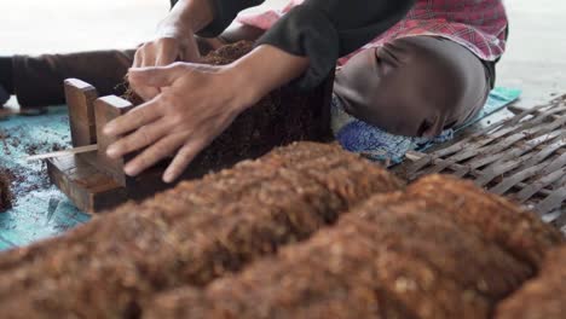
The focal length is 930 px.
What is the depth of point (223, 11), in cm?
142.8
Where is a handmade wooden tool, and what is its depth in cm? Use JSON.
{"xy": [227, 150], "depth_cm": 125.1}
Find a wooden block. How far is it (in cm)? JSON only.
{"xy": [104, 141], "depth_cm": 114.3}
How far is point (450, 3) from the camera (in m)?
1.440
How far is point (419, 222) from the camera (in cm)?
77.9
